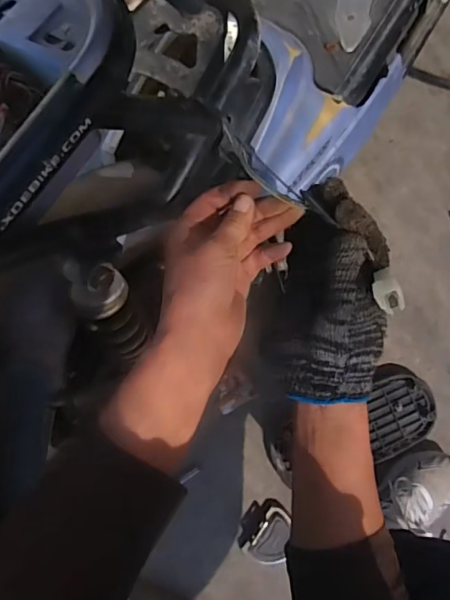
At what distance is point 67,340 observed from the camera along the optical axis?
414 millimetres

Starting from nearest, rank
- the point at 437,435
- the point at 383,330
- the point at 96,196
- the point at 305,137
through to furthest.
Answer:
the point at 383,330, the point at 96,196, the point at 305,137, the point at 437,435

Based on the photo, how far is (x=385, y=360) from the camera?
0.833 metres

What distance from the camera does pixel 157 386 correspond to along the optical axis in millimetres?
324

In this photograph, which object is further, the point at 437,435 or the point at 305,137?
the point at 437,435

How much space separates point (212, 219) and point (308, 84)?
0.794ft

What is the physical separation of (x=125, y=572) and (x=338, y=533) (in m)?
0.148

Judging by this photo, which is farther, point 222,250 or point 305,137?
point 305,137

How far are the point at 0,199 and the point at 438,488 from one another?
736 millimetres

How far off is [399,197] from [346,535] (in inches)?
24.95

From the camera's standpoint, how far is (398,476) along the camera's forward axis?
0.748 m

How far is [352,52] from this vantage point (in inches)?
20.75

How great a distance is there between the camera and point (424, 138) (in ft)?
2.740

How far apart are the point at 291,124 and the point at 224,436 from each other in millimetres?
501

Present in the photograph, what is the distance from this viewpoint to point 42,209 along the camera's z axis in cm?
31.4

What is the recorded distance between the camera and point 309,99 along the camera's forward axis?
0.508m

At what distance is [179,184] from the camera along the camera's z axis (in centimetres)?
40.7

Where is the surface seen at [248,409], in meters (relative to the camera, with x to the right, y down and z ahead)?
(0.041, 0.181, 0.817)

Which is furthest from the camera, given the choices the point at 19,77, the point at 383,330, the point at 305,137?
the point at 305,137

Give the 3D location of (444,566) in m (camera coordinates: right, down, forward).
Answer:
(0.204, 0.247, 0.445)

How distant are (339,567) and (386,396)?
466 millimetres

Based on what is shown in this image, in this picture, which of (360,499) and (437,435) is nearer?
(360,499)

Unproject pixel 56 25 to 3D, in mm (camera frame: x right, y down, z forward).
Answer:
(-107, -176, 324)
